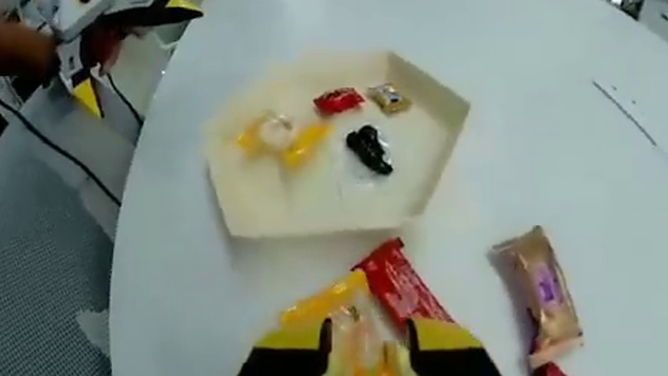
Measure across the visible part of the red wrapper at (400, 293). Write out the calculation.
Real size ≈ 2.7 cm
Edges: (381, 306), (422, 279)
Size in the image = √((422 − 381)² + (306 − 279)²) = 49 px
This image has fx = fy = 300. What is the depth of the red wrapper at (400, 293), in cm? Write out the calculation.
Depth = focal length × real size ÷ size in the image = 300 × 2.7 ÷ 49 = 16.5 cm
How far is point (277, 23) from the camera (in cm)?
45.1
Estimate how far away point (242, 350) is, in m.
0.154
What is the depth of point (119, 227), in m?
0.215
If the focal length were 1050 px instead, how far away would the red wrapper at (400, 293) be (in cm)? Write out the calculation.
Depth = focal length × real size ÷ size in the image = 1050 × 2.7 ÷ 49 = 57.9 cm
